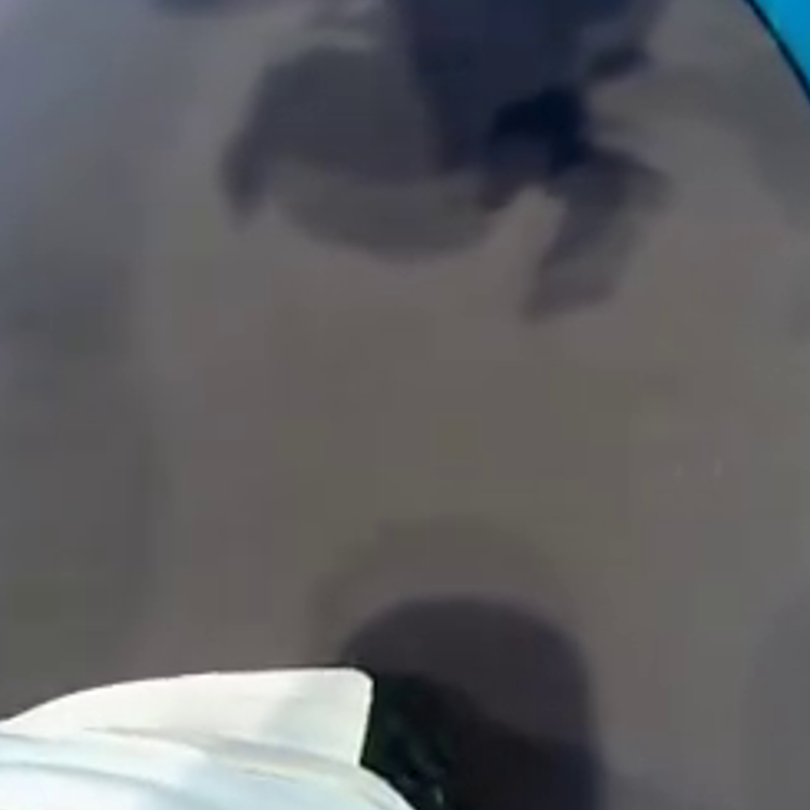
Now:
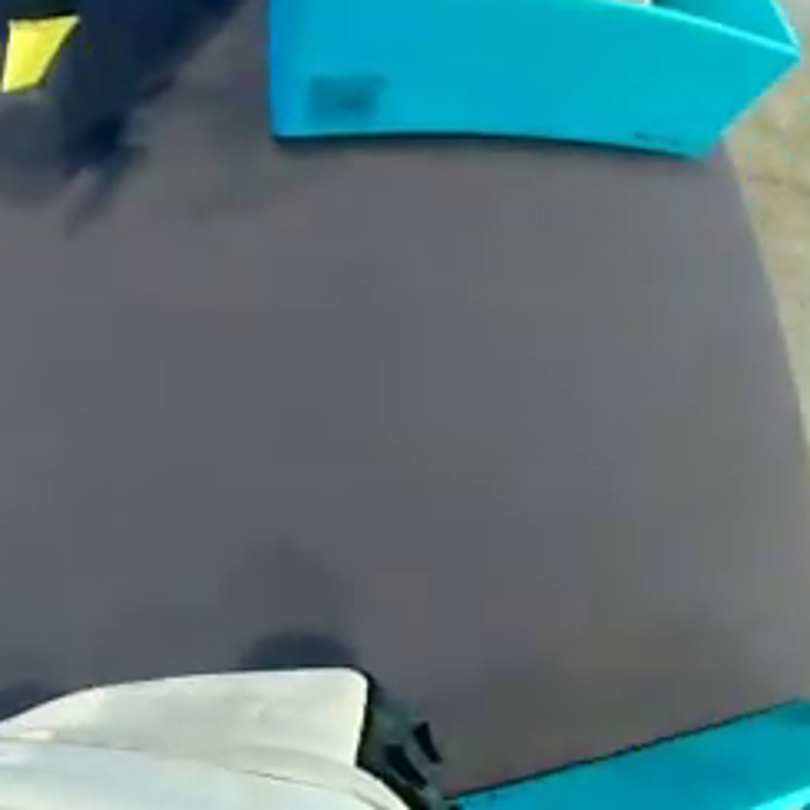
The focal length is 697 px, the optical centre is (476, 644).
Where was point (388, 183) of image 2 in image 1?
out of view
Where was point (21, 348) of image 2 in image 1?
[485, 601]
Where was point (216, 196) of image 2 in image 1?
out of view
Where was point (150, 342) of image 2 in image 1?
[784, 605]
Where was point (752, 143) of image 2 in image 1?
out of view
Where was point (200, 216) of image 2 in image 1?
[807, 328]
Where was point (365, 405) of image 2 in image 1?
out of view
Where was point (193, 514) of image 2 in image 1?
out of view
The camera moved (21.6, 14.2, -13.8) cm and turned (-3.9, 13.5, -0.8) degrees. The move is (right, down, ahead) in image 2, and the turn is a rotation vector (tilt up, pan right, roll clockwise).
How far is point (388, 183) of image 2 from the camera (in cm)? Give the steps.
Match in image 1: out of view, so can't triangulate
Depth by eye ~ 35.2 cm
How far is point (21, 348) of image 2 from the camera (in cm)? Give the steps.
Match in image 1: (485, 601)
Lens distortion: too large to triangulate
Depth by eye ~ 30.1 cm
